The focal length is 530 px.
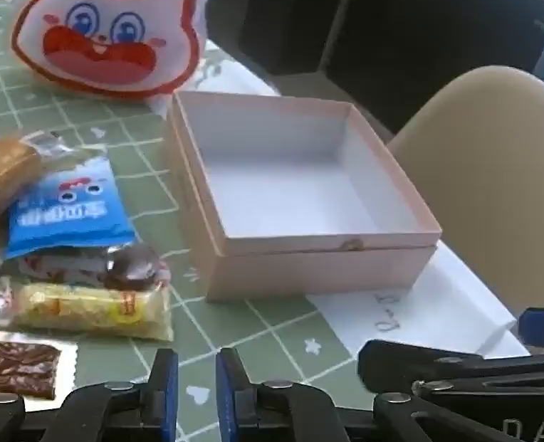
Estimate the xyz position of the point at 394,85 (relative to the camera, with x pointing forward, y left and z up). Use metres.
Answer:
(2.411, -0.586, 0.630)

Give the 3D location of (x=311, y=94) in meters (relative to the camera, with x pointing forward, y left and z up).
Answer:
(2.534, -0.200, 0.611)

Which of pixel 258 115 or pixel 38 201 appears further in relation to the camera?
pixel 258 115

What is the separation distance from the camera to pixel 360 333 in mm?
426

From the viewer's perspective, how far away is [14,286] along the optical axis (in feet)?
1.12

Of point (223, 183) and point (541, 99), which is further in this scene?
point (541, 99)

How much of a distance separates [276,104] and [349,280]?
0.665ft

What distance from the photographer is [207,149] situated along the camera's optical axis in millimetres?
536

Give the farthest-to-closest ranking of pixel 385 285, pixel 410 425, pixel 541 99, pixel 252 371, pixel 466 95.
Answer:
pixel 466 95 → pixel 541 99 → pixel 385 285 → pixel 252 371 → pixel 410 425

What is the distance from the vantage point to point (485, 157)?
79.4cm

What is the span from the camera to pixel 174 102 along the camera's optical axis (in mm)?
489

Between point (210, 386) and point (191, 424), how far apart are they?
32 millimetres

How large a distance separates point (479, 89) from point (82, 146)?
639 millimetres

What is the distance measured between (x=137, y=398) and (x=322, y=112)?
498mm

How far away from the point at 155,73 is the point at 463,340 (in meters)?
0.41

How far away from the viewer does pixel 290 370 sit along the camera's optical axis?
0.38m

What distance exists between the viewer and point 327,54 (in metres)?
2.67

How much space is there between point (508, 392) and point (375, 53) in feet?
8.28

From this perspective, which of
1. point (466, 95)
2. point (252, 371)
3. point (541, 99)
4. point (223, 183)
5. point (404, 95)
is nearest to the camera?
point (252, 371)

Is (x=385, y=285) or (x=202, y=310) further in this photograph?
(x=385, y=285)

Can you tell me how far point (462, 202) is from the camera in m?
0.82

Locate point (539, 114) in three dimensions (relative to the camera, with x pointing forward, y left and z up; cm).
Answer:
(74.1, -41.9, 16.2)

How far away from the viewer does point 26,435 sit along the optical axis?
7.8cm
